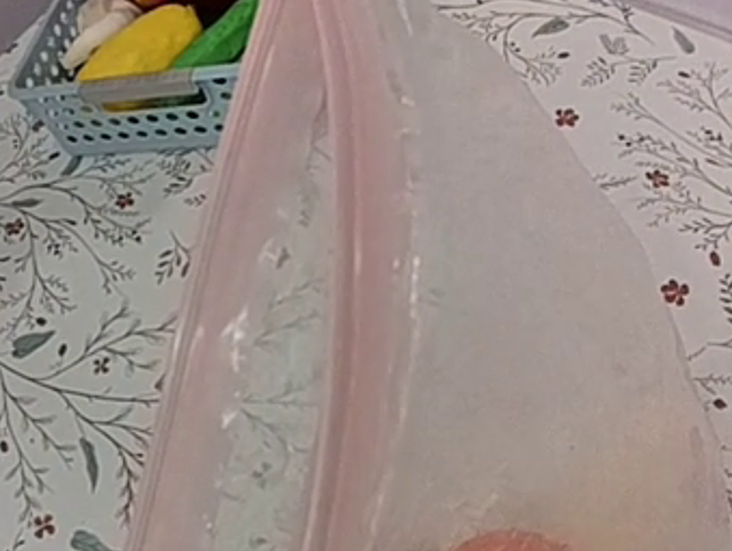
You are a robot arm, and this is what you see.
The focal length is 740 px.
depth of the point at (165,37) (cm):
49.0
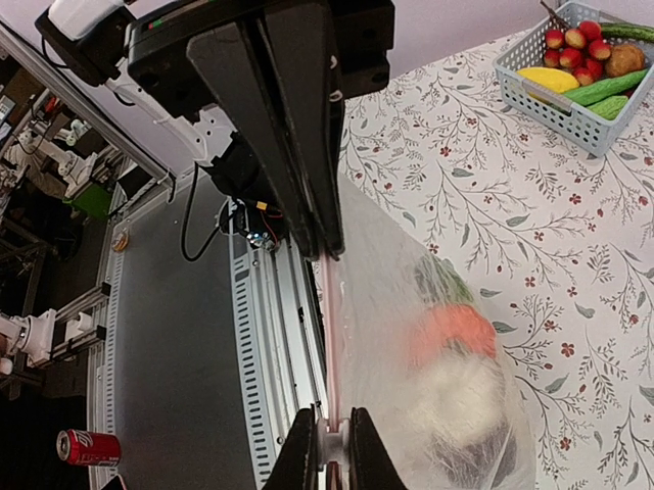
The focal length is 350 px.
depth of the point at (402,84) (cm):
61.3
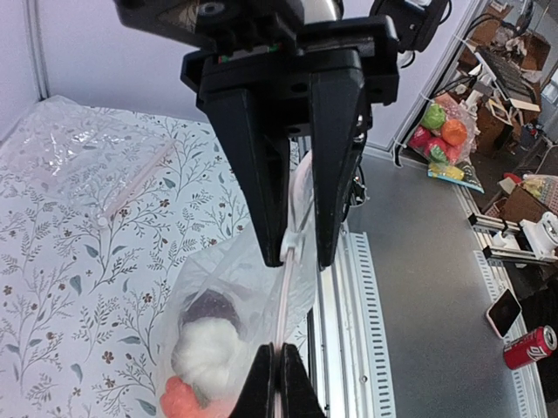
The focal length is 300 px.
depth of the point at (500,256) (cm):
63.4
